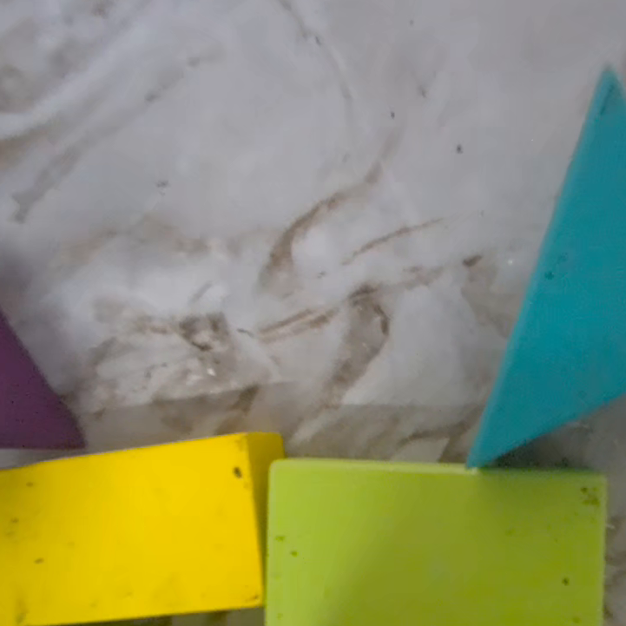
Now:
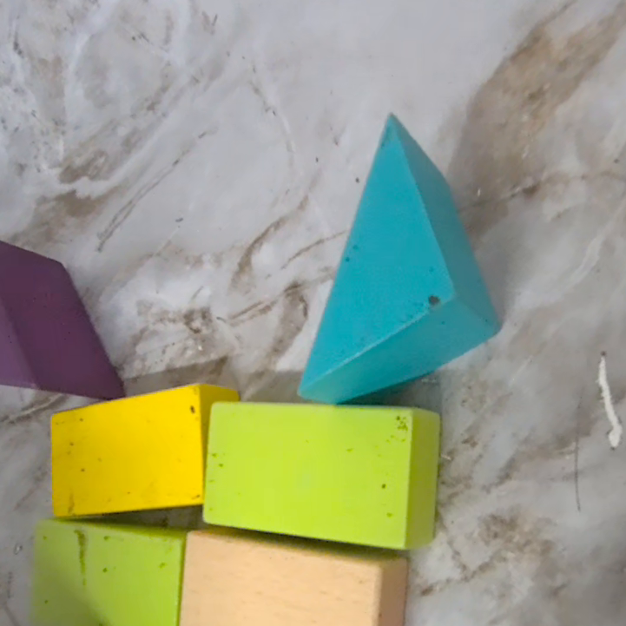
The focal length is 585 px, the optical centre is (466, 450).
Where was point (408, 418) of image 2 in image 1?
[599, 488]
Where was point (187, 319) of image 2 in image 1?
[185, 329]
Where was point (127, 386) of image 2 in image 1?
[84, 425]
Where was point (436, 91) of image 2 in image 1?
[576, 38]
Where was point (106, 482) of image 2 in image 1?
[85, 578]
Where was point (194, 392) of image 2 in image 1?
[239, 445]
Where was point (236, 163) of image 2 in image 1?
[257, 108]
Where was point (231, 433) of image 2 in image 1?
[307, 508]
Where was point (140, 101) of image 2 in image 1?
out of view
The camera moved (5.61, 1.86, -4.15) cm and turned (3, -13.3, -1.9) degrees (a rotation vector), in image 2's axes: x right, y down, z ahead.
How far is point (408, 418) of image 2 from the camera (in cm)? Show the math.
Match in image 1: (599, 488)
Lens distortion: small
Without the rotation = (599, 488) rotated by (-3, 13.3, 1.9) degrees = (752, 531)
Shift in x = 752 - 408 = 344 px
Pixels from centre = 752 - 466 = 286 px
Depth = (focal length * move right - pixels from centre * move ahead) / shift = (585 * 5.61 - 286 * (-4.15)) / 344 = (3281.85 - (-1186.9)) / 344 = 4468.75 / 344 = 13.0 cm
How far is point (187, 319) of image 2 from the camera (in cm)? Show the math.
Match in image 1: (185, 329)
Lens distortion: small, but non-square pixels can throw off triangulation
Estimated depth: about 17.7 cm
